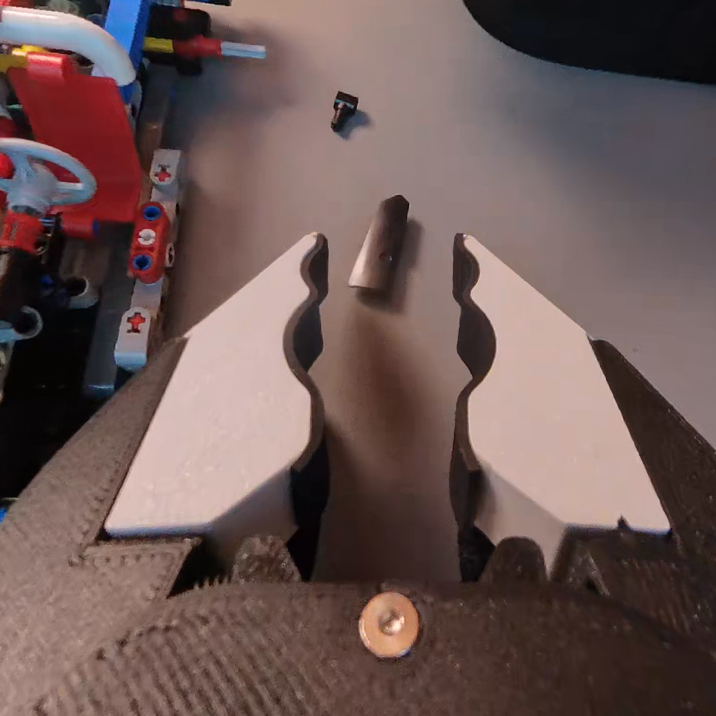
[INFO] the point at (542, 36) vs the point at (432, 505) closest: the point at (432, 505)
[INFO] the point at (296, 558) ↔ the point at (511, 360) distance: 8.9cm
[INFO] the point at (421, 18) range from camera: 20.4cm
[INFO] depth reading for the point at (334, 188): 17.7cm
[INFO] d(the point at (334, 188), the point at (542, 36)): 12.2cm
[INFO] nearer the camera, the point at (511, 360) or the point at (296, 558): the point at (511, 360)
